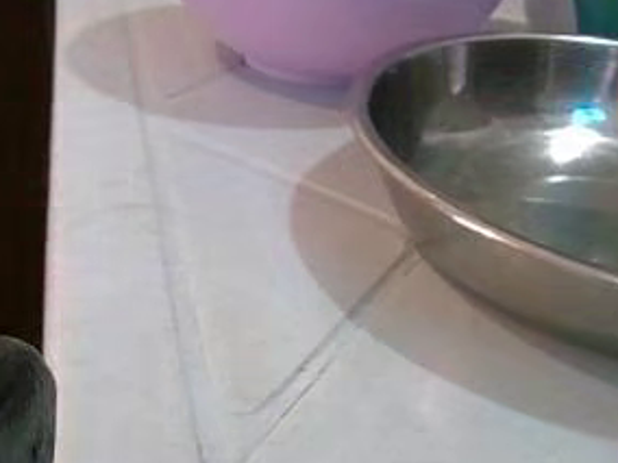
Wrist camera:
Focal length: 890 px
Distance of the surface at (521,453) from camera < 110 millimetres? no
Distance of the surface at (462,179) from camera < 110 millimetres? no
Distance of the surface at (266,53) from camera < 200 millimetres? no
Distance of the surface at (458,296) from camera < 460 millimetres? yes
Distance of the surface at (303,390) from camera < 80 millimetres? no
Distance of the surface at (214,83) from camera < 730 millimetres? yes
